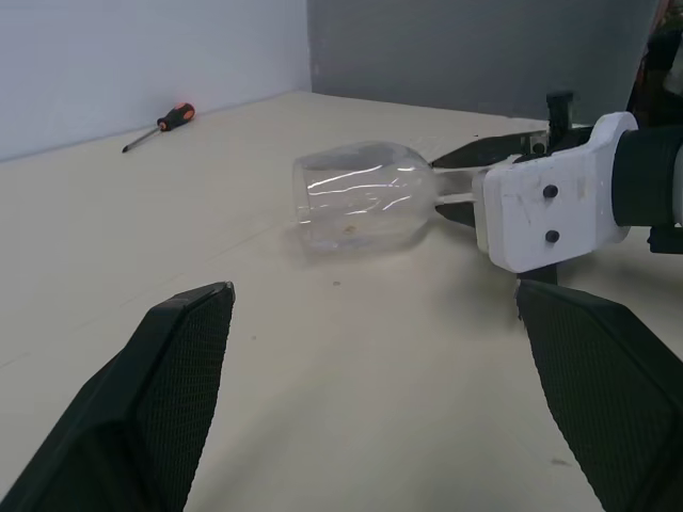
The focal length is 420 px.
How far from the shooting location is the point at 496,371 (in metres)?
0.19

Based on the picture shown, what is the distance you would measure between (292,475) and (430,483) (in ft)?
0.16

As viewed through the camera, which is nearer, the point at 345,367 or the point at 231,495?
the point at 231,495

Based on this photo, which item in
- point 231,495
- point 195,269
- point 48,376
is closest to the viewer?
point 231,495

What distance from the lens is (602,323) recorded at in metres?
0.07

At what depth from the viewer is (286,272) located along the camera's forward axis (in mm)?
271

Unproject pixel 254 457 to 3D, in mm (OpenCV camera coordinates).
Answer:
(-32, 75, 156)

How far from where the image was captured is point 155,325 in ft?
0.24

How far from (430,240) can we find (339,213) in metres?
0.08

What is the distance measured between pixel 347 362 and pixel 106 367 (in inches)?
5.70

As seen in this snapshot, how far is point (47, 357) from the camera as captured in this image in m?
0.21

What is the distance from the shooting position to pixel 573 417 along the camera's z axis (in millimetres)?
79

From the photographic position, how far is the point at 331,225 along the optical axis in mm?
266

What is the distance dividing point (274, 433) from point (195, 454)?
9.5 cm

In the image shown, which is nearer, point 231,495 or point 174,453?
point 174,453

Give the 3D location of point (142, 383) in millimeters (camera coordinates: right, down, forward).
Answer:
(-29, 18, 61)

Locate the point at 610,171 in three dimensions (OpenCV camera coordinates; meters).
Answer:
(0.118, -0.037, 0.181)

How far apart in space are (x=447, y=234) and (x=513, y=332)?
106mm

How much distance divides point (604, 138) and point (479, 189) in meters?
0.06

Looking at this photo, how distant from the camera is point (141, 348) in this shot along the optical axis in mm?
67

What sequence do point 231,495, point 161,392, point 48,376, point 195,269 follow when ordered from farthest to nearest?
point 195,269
point 48,376
point 231,495
point 161,392

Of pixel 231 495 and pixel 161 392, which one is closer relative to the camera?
pixel 161 392

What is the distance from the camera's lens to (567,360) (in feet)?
0.27
